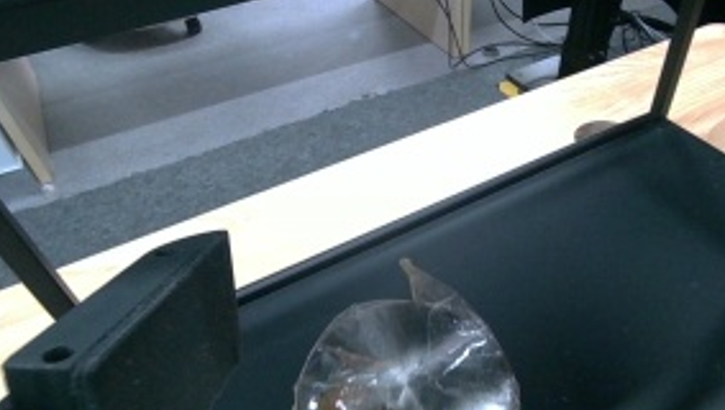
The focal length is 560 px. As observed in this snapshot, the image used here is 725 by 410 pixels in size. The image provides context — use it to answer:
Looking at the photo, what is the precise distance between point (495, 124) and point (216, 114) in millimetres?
1369

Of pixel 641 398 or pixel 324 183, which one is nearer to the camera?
pixel 641 398

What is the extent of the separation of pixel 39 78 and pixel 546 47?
64.98 inches

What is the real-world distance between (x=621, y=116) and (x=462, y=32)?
1.442 meters

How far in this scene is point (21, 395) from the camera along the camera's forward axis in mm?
62

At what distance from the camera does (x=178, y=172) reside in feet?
4.863

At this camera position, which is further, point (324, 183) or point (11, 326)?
point (324, 183)

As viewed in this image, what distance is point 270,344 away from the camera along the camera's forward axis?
0.928 feet

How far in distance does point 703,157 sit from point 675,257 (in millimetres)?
105

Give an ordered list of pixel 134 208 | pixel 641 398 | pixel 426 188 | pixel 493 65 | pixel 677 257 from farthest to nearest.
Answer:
1. pixel 493 65
2. pixel 134 208
3. pixel 426 188
4. pixel 677 257
5. pixel 641 398

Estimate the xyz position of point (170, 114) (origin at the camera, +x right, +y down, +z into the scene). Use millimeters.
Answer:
(-550, -263, 1706)

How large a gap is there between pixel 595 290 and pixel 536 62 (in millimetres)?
1625

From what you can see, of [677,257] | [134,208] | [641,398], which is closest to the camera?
[641,398]

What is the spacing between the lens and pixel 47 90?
72.77 inches

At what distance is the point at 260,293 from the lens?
0.305 m

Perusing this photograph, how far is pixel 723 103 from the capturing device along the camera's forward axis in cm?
40.4

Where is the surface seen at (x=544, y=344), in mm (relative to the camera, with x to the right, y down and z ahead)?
(90, 69, 264)

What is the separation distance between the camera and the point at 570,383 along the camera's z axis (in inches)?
9.78

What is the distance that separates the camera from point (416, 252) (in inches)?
12.31

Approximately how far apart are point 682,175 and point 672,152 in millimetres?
26

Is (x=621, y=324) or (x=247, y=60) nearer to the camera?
(x=621, y=324)

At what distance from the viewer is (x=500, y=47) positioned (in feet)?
6.118

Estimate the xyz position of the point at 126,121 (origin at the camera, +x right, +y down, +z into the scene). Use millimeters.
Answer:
(-663, -236, 1686)
